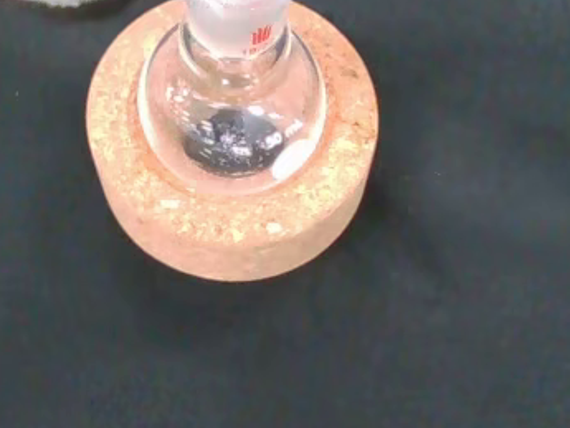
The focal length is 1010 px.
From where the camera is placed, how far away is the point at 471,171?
305 mm

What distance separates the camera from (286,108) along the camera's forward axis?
26.3 centimetres

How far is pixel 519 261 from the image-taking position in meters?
0.29

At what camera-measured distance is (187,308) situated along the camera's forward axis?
28.3cm

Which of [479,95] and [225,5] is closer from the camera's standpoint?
[225,5]

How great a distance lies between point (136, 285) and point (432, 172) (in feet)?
0.31

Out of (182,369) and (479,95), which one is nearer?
(182,369)

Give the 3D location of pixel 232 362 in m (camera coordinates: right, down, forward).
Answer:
(-0.015, 0.041, 0.277)

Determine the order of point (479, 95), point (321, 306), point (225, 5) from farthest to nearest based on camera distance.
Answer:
point (479, 95) > point (321, 306) > point (225, 5)

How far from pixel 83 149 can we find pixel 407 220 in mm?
98

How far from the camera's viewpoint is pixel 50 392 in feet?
0.89

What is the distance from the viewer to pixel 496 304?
28.8cm

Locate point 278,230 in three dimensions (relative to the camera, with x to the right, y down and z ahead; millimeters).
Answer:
(-2, 4, 265)

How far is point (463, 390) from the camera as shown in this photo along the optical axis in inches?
10.89

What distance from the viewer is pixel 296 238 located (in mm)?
269

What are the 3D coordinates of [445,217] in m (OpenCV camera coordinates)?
(0.048, 0.001, 0.298)

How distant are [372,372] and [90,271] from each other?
8.4 centimetres

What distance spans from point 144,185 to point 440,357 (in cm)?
9.4

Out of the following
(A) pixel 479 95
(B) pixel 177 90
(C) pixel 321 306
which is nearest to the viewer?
(B) pixel 177 90

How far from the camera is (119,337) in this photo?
0.913 feet

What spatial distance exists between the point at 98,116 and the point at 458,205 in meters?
0.11

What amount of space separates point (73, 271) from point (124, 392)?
0.125 ft

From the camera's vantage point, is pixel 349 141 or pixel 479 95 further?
pixel 479 95
